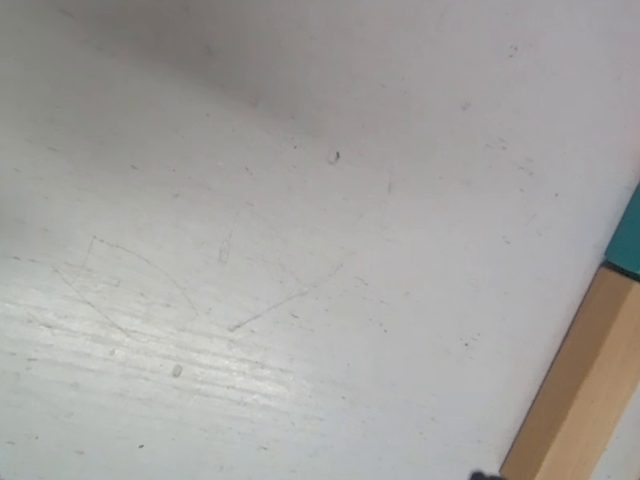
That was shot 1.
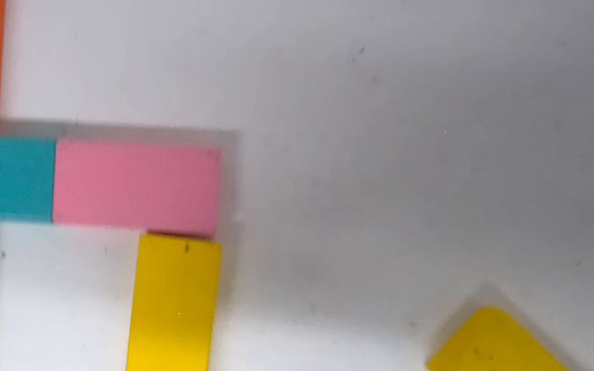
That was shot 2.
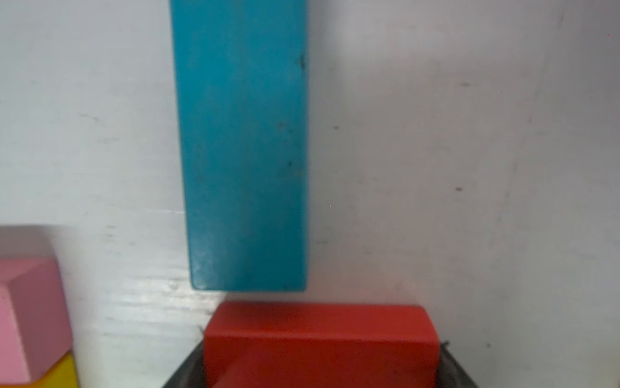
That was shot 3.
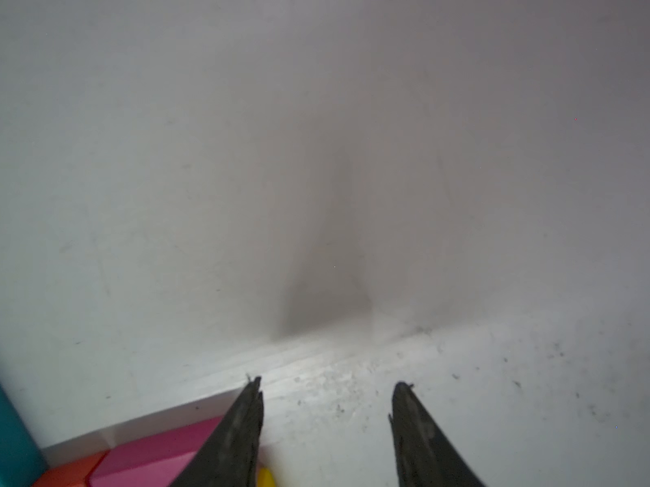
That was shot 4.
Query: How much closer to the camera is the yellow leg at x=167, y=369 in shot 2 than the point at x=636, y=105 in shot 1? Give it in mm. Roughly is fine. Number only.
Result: 32
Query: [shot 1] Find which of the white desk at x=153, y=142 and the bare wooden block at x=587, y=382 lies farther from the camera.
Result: bare wooden block
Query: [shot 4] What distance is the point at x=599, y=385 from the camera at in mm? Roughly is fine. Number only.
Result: 120
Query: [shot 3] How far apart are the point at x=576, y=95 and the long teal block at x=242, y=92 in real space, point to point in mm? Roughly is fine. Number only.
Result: 82
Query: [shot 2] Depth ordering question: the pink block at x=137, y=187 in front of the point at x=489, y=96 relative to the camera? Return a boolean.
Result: true
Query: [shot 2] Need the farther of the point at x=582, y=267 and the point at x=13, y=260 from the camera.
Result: point at x=582, y=267
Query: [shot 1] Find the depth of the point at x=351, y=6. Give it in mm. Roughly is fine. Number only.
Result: 145
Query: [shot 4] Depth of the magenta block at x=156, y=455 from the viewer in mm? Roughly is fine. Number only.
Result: 106
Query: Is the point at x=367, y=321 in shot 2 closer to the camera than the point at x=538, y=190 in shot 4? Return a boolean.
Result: false
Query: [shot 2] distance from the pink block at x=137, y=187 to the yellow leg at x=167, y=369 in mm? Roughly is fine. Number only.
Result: 61
